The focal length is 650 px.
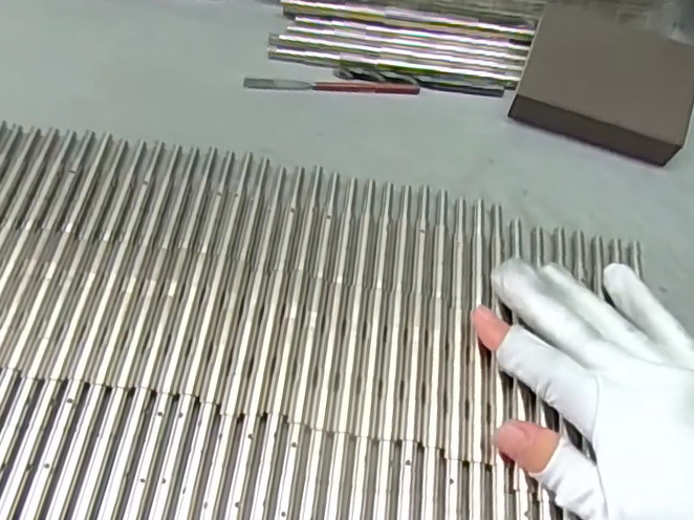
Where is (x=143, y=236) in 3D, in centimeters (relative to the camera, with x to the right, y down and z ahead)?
(-10.4, -1.2, 33.2)

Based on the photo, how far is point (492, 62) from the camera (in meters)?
0.41

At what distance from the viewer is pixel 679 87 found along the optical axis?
0.38 m

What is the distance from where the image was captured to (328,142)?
1.236ft

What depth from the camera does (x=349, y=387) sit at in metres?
0.30

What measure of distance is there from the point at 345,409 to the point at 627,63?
26.6 cm

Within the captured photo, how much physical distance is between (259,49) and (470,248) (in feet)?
0.62

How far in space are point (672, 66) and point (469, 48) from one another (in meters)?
0.12

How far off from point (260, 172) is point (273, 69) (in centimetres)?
8.2

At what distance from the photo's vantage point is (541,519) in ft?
0.90

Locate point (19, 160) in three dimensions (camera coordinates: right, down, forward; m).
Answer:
(-0.176, -0.053, 0.350)

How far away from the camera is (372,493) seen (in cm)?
27.5

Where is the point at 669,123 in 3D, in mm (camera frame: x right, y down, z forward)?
(183, -78, 370)

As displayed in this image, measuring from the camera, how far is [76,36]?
1.336ft

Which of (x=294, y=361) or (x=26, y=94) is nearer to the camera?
(x=294, y=361)

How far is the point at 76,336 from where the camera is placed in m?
0.30

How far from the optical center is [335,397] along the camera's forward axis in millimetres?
294

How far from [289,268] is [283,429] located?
0.08 m

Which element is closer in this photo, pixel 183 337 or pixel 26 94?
pixel 183 337

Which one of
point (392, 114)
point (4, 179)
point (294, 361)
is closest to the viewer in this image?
point (294, 361)

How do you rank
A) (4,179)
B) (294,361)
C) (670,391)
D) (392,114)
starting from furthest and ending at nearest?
(392,114) → (4,179) → (294,361) → (670,391)

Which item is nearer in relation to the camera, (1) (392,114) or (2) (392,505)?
(2) (392,505)

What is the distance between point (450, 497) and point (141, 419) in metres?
0.14
